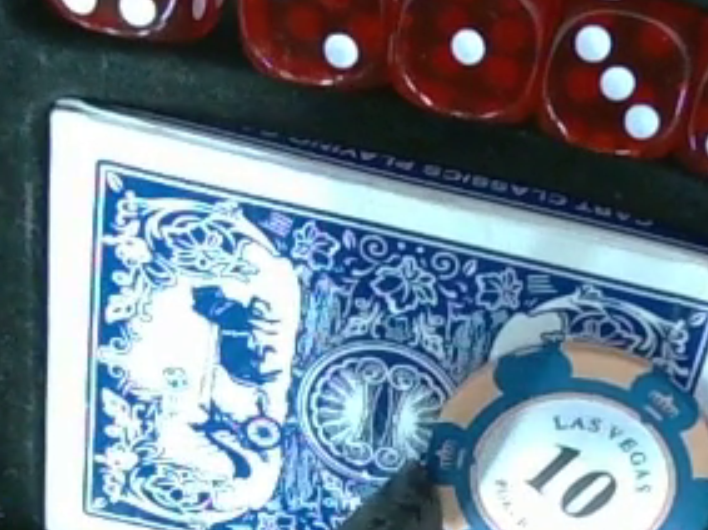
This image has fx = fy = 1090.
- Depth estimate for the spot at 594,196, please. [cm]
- 13.3 cm.
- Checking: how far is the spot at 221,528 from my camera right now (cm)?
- 16.1 cm.
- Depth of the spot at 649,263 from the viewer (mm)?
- 131 mm.
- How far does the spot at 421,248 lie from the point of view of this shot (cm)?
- 13.7 cm.
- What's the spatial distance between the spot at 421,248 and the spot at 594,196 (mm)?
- 23 mm.
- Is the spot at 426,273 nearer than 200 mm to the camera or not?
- Yes.
